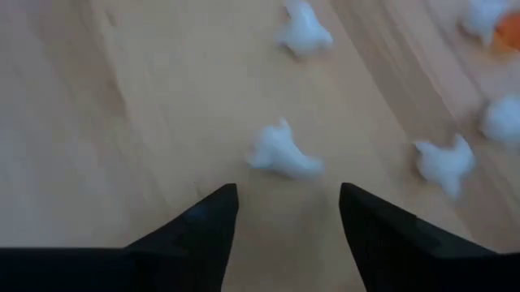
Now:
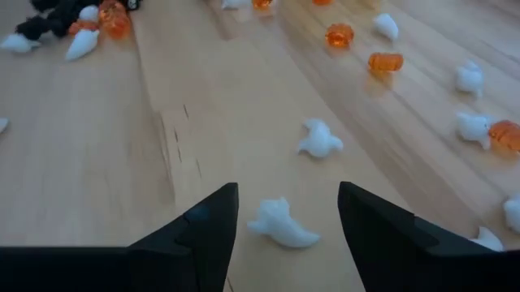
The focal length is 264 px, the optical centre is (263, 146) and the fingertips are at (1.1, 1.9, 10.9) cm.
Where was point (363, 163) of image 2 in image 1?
[352, 63]
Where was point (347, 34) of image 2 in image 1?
out of view
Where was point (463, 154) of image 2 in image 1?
[458, 50]
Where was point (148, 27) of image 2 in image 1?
out of view
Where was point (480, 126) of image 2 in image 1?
[489, 17]
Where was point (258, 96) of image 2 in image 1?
out of view
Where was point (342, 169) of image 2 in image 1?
[328, 70]
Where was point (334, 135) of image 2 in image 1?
[321, 24]
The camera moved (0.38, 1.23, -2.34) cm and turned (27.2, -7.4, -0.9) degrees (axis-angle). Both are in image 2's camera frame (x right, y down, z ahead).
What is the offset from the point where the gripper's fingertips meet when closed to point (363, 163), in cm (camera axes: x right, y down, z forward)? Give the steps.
Same point in image 1: (352, 63)
Lens distortion: small
Without the rotation = (352, 63) rotated by (-27.2, 7.4, 0.9) degrees = (389, 192)
Parallax in y = 192 - 163 = 29 px
Pixels from centre = 192 - 146 = 46 px
Depth = (focal length * move down - pixels from centre * move ahead) / parallax = (264 * 1.23 - 46 * (-2.34)) / 29 = (324.72 - (-107.64)) / 29 = 432.36 / 29 = 14.9 cm
Right of the camera = (x - centre x) * depth / focal length = (363 - 263) * 14.9 / 264 = 5.6 cm
Down from the camera = (y - centre y) * depth / focal length = (163 - 146) * 14.9 / 264 = 1.0 cm
From the fingertips = (right, down, depth) - fingertips = (5.6, 1.0, 14.9) - (1.1, 1.9, 10.9) = (4.5, -0.9, 4.0) cm
Would closing now pinch that exact spot? no
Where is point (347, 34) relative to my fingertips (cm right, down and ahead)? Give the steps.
Same point in image 1: out of view, so can't triangulate
Depth: about 22.2 cm
Right of the camera = (x - centre x) * depth / focal length = (347 - 263) * 22.2 / 264 = 7.1 cm
Down from the camera = (y - centre y) * depth / focal length = (34 - 146) * 22.2 / 264 = -9.4 cm
From the fingertips = (right, down, depth) - fingertips = (7.1, -9.4, 22.2) - (1.1, 1.9, 10.9) = (6.0, -11.3, 11.3) cm
Would closing now pinch that exact spot? no
